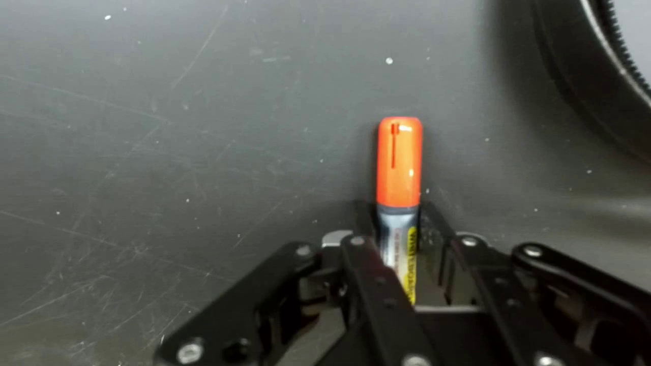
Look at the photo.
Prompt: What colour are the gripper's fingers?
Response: Black

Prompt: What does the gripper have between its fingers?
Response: A marker pen

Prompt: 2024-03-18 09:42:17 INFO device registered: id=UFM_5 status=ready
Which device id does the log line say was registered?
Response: The log line says the registered device id was UFM_5.

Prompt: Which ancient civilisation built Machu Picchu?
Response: Machu Picchu was built by the Inca in the fifteenth century.

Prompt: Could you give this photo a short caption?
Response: Robot gripper reaching around a marker

Prompt: What is the true 3D distance from the whiteboard marker at pixel (x=398, y=186) to pixel (x=633, y=160)? A rough figure will do. Reply in plain English.
Response: Around 11 cm, point to point.

